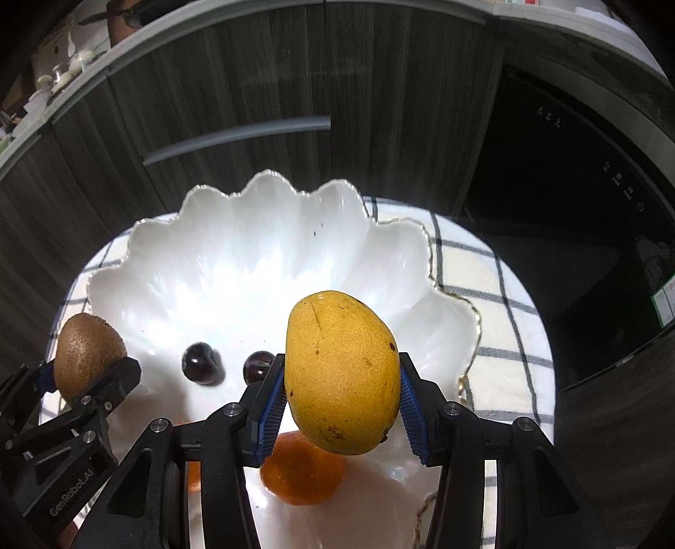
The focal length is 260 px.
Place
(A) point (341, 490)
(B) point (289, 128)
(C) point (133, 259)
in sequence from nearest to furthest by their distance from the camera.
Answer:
(A) point (341, 490), (C) point (133, 259), (B) point (289, 128)

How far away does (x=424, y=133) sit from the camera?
0.56 m

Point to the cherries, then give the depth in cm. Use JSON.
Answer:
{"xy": [202, 364], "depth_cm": 15.1}

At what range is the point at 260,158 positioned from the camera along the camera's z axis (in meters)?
0.62

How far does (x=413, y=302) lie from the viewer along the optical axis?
0.15 metres

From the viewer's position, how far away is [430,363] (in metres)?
0.13

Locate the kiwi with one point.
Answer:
[85, 357]

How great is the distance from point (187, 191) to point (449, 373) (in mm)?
863

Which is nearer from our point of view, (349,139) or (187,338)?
(187,338)

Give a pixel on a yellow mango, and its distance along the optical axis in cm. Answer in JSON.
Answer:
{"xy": [340, 370], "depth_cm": 8.9}

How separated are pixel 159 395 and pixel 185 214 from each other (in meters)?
0.15

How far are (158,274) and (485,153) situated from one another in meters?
0.73

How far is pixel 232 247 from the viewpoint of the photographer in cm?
20.4

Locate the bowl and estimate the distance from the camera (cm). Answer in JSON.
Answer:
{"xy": [253, 236], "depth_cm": 20.3}

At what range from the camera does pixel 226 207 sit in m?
0.19

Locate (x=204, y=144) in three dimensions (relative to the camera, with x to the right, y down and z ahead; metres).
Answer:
(-0.373, -0.401, 0.556)

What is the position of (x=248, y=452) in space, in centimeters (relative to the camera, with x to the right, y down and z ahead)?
(-2.7, 4.5, 6.0)

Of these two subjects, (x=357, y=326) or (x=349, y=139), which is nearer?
(x=357, y=326)

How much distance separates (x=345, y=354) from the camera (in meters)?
0.09

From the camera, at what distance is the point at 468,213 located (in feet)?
2.34

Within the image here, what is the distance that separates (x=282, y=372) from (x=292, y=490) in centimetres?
6.7
